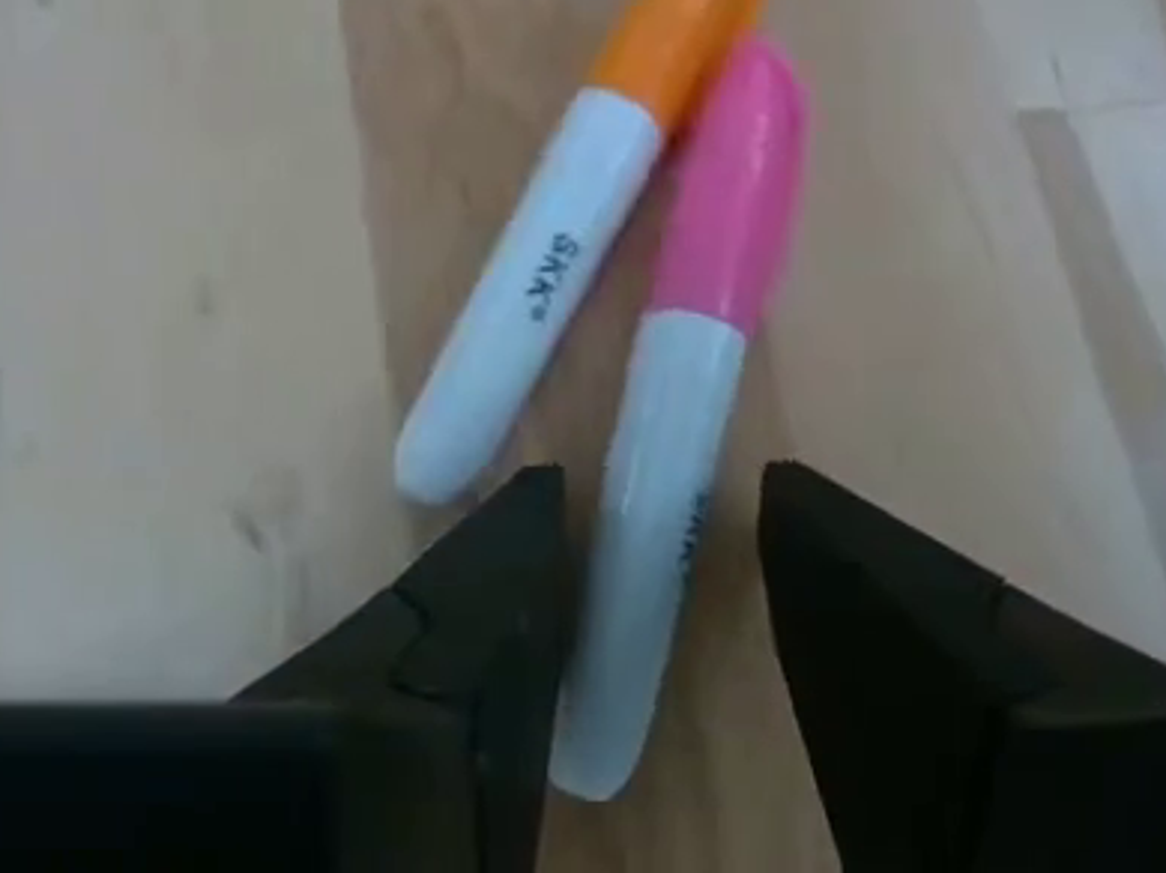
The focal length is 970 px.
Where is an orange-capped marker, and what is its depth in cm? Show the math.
Position in the image: (692, 10)
Edge pixels: (540, 171), (622, 220)
Size in pixels = √((622 - 540)² + (220 - 171)²) = 96 px
Real size ≈ 1.1 cm
Depth = focal length · real size / size in pixels = 970 · 1.1 / 96 = 11.1 cm
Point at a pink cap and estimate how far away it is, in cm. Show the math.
Position in the image: (739, 171)
Edge pixels: (681, 170), (795, 195)
Size in pixels = √((795 - 681)² + (195 - 170)²) = 117 px
Real size ≈ 1.4 cm
Depth = focal length · real size / size in pixels = 970 · 1.4 / 117 = 11.6 cm
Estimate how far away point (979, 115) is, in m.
0.133
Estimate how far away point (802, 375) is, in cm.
11.8
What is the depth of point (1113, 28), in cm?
14.1
